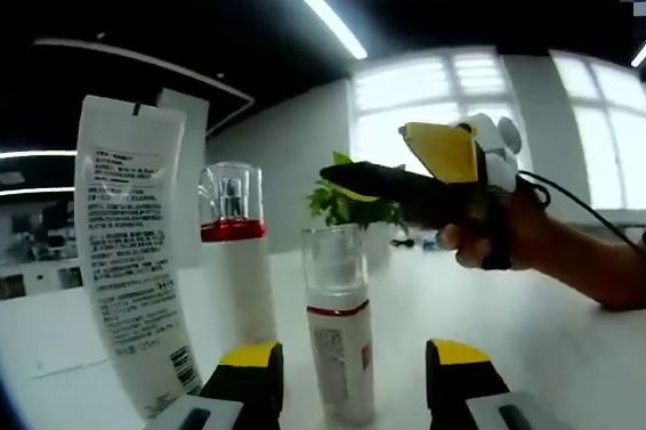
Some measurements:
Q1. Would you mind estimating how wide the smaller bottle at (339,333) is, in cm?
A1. 3.2 centimeters

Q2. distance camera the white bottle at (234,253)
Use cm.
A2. 13.0 centimeters

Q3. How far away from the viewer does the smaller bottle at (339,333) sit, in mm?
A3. 111 millimeters

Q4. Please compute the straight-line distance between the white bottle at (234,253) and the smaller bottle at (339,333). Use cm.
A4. 7.5 centimeters

